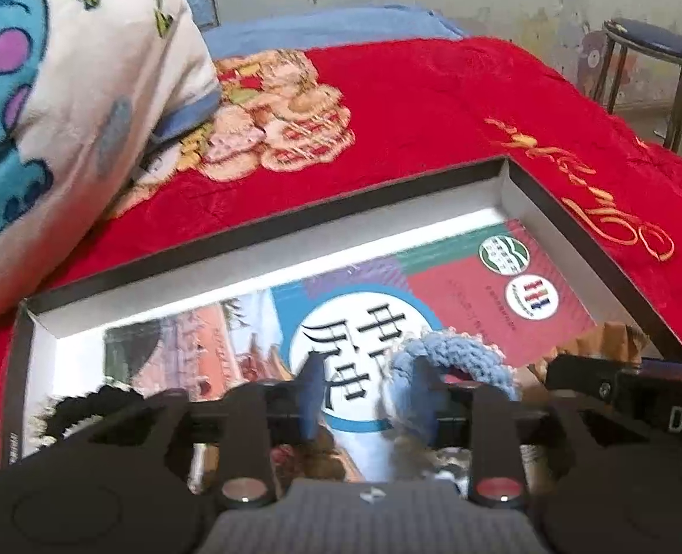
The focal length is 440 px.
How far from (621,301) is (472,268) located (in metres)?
0.086

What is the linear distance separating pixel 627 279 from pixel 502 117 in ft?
0.783

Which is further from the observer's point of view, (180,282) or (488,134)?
(488,134)

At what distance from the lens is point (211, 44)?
2.052 feet

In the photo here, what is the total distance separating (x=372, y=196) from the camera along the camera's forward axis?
247mm

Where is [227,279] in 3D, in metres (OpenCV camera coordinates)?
(-0.065, 0.002, 0.244)

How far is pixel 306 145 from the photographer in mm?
354

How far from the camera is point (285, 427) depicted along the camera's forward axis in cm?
9.5

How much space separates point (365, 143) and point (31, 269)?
279 mm

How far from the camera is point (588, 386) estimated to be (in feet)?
0.426

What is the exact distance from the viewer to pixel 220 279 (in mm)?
244

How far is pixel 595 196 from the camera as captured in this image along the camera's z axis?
270 mm

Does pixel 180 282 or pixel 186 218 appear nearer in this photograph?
pixel 180 282

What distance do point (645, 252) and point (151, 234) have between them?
0.346 metres

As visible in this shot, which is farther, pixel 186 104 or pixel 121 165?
pixel 186 104

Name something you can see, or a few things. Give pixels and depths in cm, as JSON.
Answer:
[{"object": "colourful book", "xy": [437, 296], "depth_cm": 22.9}, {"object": "rolled cartoon-print blanket", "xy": [27, 108], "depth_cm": 20.6}, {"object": "black scrunchie", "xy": [85, 407], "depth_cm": 17.7}, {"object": "shallow black box", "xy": [285, 228], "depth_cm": 24.3}, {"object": "blue-topped stool", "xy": [654, 44], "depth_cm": 70.4}, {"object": "blue crocheted scrunchie", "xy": [461, 360], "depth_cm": 15.5}]

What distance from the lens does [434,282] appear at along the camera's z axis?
0.770ft

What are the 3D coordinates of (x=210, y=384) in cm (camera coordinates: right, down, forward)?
(-6.6, 5.4, 20.9)
